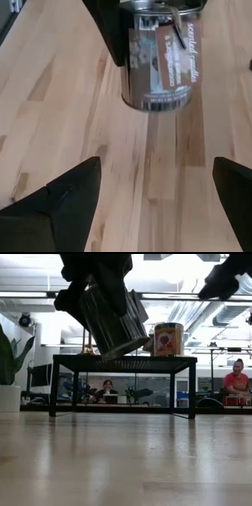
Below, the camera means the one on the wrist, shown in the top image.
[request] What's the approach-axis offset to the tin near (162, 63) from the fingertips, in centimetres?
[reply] Roughly 9.5 centimetres ahead of the tips.
